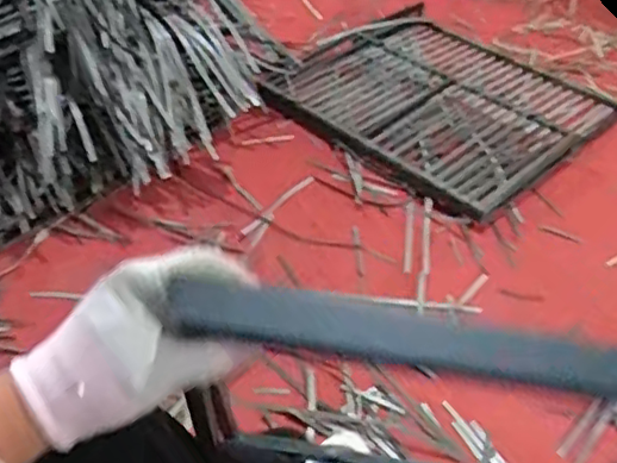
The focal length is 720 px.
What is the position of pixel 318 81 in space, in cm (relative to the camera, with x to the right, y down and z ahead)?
(2.4, -36.0, 172.4)

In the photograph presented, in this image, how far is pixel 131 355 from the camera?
36.1 cm

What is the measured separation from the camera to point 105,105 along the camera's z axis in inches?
48.69

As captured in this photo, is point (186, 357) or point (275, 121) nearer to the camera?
point (186, 357)

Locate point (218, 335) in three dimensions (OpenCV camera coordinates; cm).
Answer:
(-4.7, 5.4, 37.2)

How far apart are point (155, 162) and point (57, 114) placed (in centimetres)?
18.2

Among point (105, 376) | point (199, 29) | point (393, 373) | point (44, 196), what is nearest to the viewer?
point (105, 376)

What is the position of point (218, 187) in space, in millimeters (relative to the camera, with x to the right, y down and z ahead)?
(-179, -88, 1429)

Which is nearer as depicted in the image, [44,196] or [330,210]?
[44,196]

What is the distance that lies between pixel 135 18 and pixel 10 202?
1.288 ft

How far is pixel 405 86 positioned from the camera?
1760 mm

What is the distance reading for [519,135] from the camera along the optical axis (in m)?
1.60

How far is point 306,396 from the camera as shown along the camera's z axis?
1.08m

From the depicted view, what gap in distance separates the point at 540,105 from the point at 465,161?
1.118 feet

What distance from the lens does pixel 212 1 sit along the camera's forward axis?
144.2 cm

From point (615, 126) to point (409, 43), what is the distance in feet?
1.90

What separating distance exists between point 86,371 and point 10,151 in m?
0.95

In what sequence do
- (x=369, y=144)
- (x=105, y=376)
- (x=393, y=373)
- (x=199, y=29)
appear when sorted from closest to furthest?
(x=105, y=376) → (x=393, y=373) → (x=199, y=29) → (x=369, y=144)

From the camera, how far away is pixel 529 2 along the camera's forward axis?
7.457 feet

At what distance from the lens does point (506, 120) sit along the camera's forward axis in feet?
5.36

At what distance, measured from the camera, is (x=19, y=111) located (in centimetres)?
118.8

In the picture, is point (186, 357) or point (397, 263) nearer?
point (186, 357)

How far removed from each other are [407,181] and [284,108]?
14.18 inches
